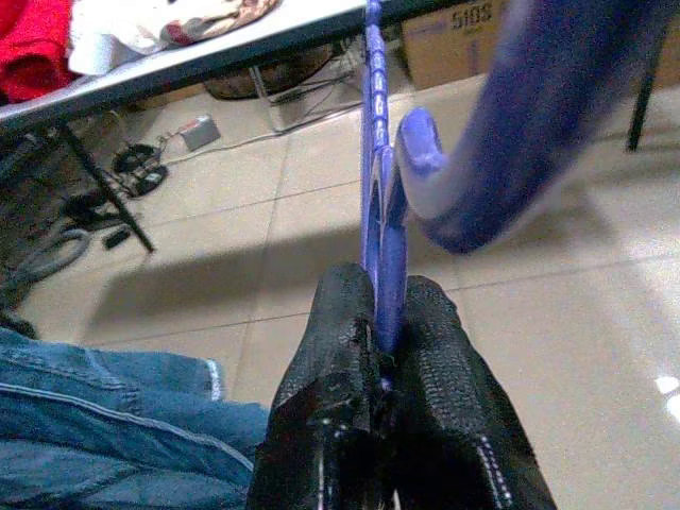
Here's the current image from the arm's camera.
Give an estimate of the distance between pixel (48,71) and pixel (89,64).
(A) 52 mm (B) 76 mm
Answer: (A)
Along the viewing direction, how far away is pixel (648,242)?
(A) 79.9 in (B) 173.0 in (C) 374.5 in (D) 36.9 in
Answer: (D)
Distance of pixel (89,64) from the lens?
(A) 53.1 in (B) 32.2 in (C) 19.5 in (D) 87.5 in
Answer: (C)
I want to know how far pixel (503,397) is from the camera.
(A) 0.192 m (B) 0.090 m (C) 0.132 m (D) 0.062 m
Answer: (D)
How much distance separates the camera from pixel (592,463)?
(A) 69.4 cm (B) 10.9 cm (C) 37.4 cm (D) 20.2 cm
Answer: (A)
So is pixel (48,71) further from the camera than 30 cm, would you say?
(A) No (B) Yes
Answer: (B)
